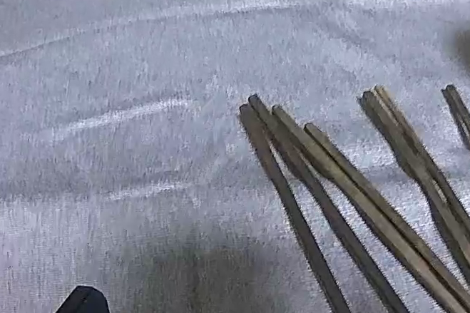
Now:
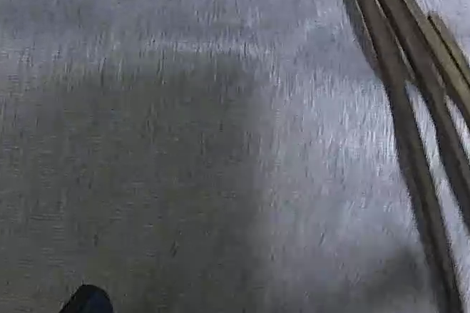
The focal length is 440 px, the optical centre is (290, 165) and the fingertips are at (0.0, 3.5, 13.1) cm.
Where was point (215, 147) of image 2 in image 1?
[163, 260]
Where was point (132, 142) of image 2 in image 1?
[111, 268]
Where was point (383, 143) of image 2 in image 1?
[280, 227]
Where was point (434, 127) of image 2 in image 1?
[318, 205]
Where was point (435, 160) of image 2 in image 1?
[323, 229]
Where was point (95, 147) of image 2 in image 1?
[89, 275]
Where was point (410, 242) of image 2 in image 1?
[312, 294]
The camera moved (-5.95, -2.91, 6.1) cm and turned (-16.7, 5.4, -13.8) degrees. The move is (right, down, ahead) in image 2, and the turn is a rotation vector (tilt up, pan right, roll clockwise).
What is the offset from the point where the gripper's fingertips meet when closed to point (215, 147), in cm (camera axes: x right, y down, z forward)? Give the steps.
In image 1: (163, 260)
Lens distortion: too large to triangulate
Estimated depth ≈ 14.4 cm
Right of the camera = (x − centre x) × depth / focal length = (215 − 290) × 14.4 / 440 = -2.5 cm
Down from the camera = (y − centre y) × depth / focal length = (147 − 165) × 14.4 / 440 = -0.6 cm
From the fingertips = (right, down, depth) − fingertips = (-2.5, -0.6, 14.4) − (0.0, 3.5, 13.1) = (-2.5, -4.1, 1.3) cm
Between the fingers? no
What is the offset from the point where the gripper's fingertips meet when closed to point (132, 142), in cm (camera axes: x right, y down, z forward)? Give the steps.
In image 1: (111, 268)
Lens distortion: too large to triangulate
Estimated depth ≈ 13.8 cm
Right of the camera ≈ -5.2 cm
Down from the camera ≈ -0.8 cm
From the fingertips = (right, down, depth) − fingertips = (-5.2, -0.8, 13.8) − (0.0, 3.5, 13.1) = (-5.2, -4.3, 0.7) cm
Between the fingers? no
